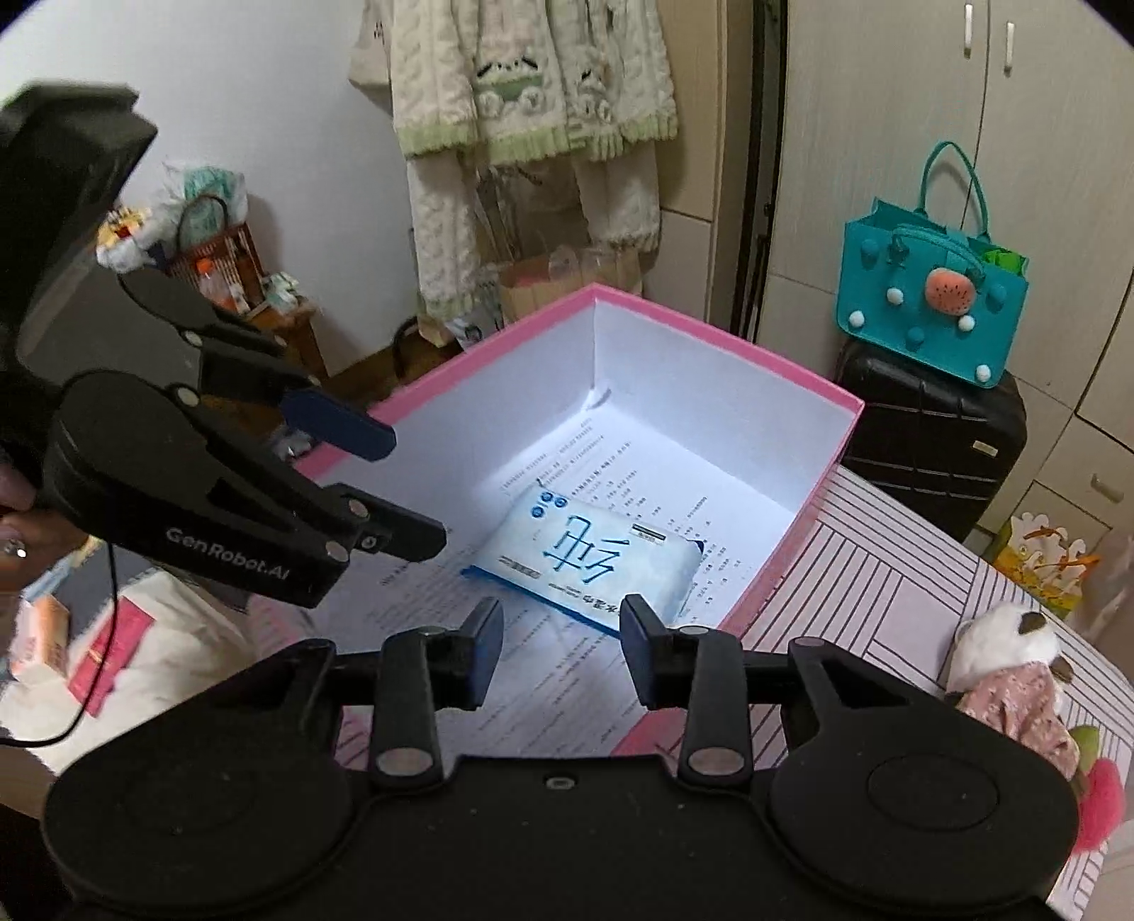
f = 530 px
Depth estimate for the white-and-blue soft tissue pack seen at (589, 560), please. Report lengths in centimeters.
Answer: 30.3
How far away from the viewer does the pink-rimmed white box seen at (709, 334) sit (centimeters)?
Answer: 30.4
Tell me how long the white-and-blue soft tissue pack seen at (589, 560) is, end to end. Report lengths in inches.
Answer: 4.7
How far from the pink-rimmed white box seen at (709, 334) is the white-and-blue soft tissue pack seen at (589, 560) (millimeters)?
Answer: 155
